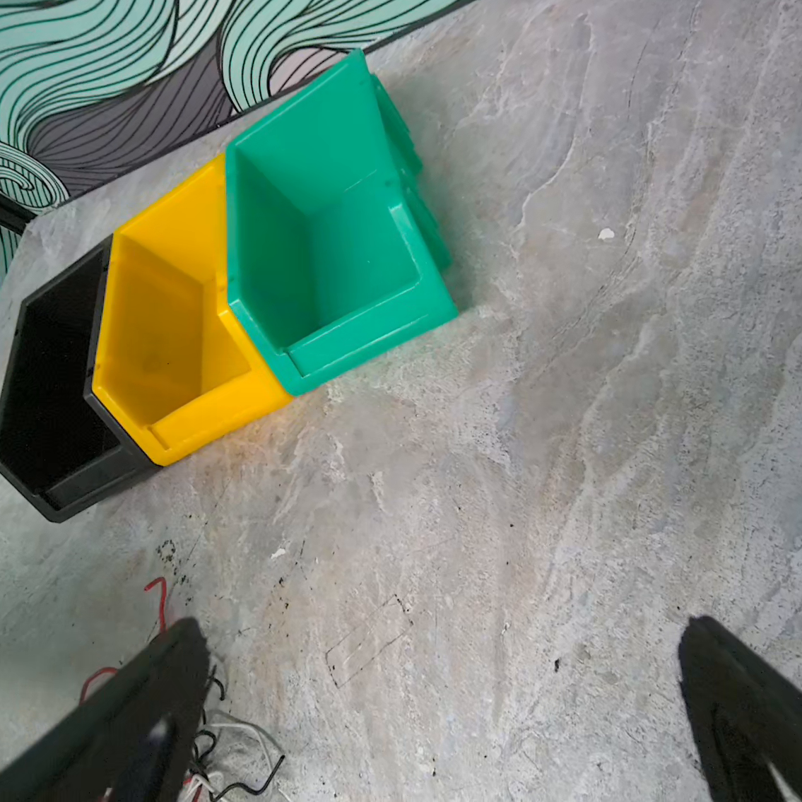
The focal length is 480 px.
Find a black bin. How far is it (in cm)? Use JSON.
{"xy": [64, 456], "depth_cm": 38.5}
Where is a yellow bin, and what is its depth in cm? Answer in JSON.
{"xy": [182, 382], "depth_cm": 36.8}
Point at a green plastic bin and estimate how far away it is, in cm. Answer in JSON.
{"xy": [338, 256], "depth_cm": 37.5}
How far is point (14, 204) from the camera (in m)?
0.721
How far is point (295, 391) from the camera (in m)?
0.303
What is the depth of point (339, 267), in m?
0.369
